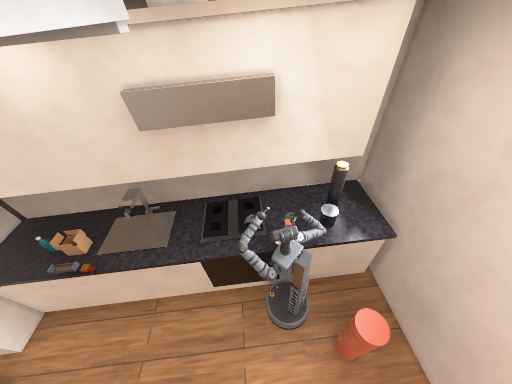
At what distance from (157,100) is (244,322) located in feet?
7.276

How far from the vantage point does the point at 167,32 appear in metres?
0.984

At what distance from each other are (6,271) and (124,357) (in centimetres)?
134.2

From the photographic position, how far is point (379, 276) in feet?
7.454

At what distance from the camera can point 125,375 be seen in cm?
190.2

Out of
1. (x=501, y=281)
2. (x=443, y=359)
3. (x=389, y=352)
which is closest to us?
(x=501, y=281)

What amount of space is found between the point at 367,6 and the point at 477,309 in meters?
1.880

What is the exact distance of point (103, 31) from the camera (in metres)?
0.618

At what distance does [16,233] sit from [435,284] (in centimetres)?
398.9

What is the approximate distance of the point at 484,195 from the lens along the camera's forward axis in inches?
45.00

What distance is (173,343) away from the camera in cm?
205.6

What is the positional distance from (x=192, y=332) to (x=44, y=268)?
1501 mm

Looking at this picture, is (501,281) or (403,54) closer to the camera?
(501,281)

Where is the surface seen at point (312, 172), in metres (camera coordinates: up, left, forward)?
(0.213, -0.617, 2.176)

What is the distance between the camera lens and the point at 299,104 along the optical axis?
1.283m

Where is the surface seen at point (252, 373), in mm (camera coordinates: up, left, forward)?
(-1680, 32, 1843)

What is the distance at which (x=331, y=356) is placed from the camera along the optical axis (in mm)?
1887

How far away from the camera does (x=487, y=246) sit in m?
1.158

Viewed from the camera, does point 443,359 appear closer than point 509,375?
No

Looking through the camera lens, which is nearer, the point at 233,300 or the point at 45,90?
the point at 45,90

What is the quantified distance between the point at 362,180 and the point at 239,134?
5.689 feet

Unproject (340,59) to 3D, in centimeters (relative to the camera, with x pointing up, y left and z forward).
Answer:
(75.3, -48.0, 113.1)

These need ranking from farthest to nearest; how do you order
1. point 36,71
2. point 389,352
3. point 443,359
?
point 389,352, point 443,359, point 36,71
